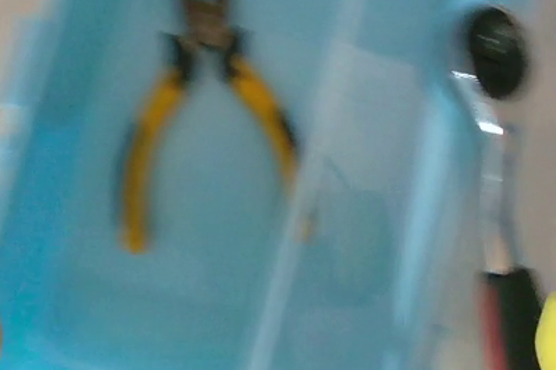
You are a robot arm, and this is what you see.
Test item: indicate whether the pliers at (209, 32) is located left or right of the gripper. left
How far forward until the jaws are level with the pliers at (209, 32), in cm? 16.4
